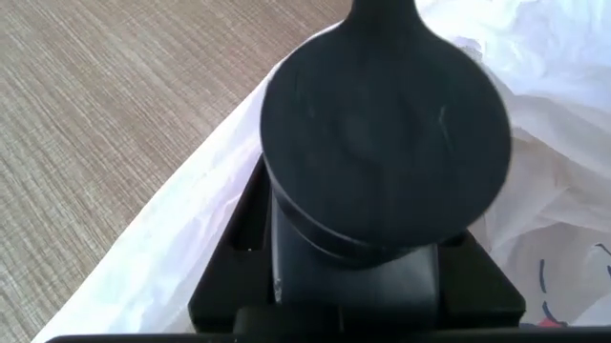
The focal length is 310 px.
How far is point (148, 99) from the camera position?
143 mm

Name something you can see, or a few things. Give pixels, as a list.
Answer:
- bag (544,105)

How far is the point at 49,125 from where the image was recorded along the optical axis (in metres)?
0.133

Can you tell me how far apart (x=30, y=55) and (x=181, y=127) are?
0.258 ft

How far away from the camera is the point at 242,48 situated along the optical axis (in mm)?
158

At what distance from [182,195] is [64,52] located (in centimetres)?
9.2

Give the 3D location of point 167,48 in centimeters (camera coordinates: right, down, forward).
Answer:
(-6.8, -5.9, 15.3)

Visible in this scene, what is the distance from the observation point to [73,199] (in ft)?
0.410

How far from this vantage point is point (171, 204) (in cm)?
12.9

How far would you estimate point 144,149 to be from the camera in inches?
5.31

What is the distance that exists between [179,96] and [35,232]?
7.9 centimetres

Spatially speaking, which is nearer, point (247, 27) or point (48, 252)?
point (48, 252)

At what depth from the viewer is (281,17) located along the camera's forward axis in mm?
167

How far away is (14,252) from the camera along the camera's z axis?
11.6 centimetres

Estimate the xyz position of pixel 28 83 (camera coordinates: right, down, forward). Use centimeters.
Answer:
(-12.4, -3.8, 13.8)

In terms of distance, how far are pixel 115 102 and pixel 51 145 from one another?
0.031 metres
